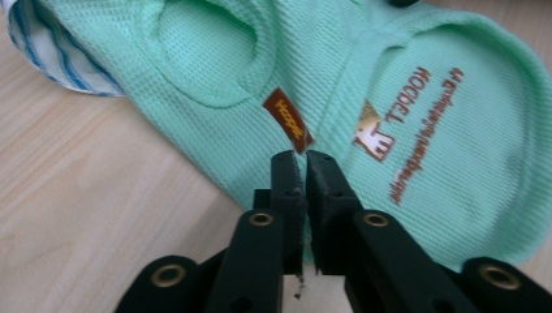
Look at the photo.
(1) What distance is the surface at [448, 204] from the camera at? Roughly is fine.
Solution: about 14 cm
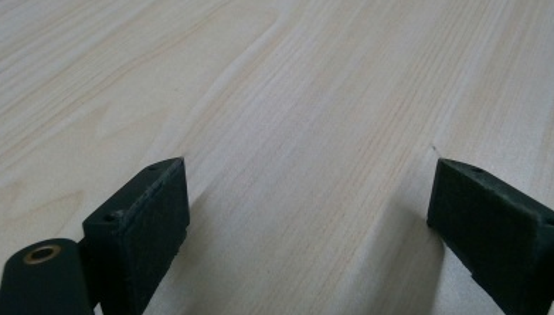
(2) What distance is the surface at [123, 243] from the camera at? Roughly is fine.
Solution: about 6 cm
